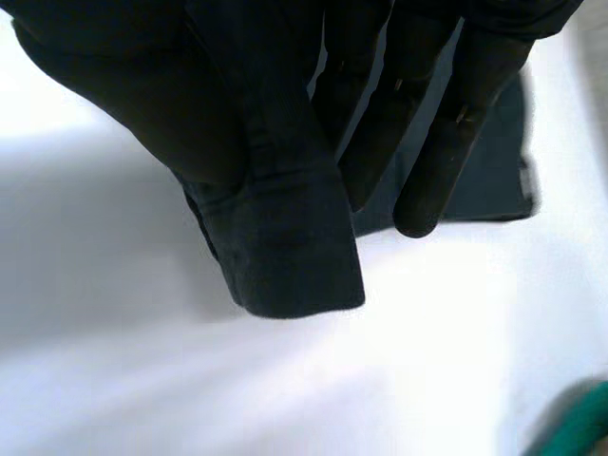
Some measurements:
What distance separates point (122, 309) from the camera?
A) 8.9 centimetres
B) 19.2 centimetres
B
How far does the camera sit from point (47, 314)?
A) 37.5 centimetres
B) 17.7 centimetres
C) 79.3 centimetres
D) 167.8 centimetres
B
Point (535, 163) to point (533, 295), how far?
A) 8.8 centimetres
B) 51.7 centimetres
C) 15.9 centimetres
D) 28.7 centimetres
C
